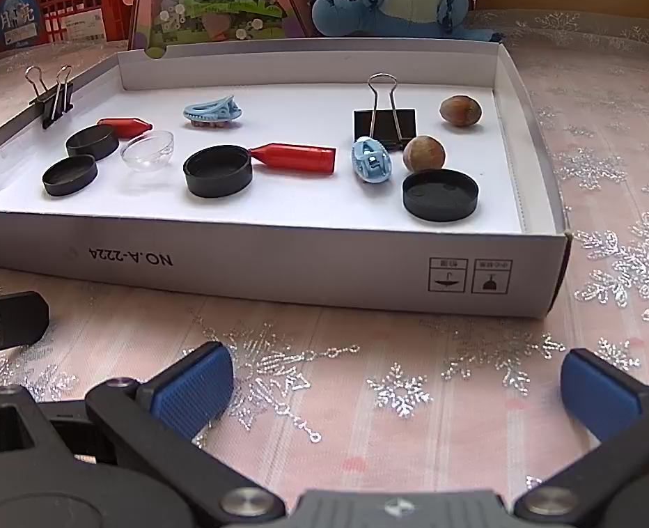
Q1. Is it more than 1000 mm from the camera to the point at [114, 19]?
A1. No.

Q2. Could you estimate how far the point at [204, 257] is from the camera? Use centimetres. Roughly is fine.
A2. 17 cm, roughly.

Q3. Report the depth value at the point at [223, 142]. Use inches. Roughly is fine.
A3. 11 in from the camera.

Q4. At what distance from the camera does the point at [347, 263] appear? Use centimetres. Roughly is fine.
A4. Approximately 16 cm.

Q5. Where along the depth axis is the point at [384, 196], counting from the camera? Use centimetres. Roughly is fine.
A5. Approximately 23 cm.

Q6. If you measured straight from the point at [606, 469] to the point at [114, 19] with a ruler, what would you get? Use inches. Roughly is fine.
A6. Straight line: 24 in.

